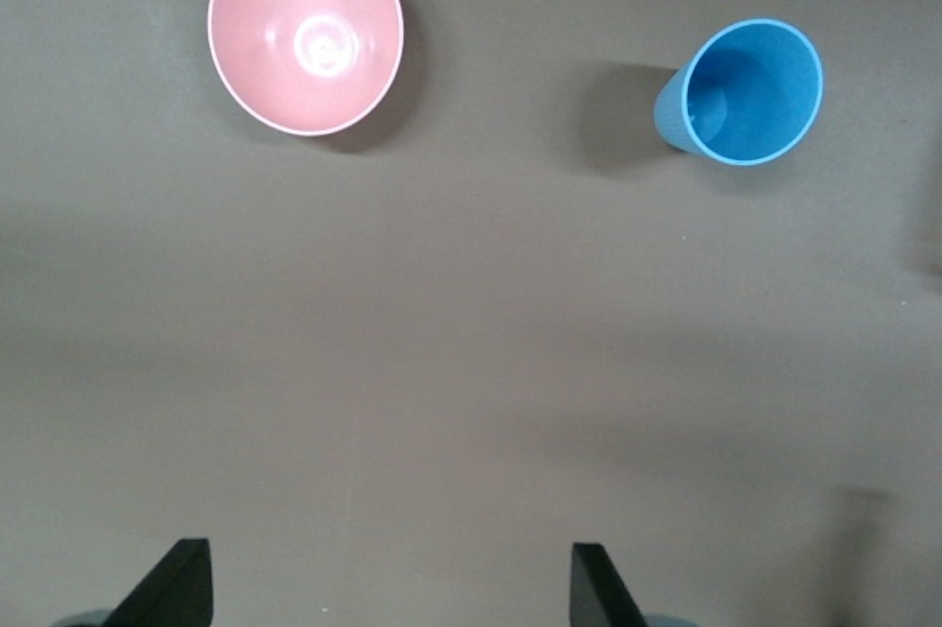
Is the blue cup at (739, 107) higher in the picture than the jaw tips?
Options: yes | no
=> yes
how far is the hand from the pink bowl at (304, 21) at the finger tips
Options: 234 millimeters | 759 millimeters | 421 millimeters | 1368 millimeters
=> 421 millimeters
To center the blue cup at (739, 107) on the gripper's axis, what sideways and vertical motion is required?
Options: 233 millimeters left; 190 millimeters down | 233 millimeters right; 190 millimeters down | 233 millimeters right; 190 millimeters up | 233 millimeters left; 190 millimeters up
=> 233 millimeters right; 190 millimeters up
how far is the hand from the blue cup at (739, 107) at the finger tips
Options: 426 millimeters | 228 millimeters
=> 426 millimeters
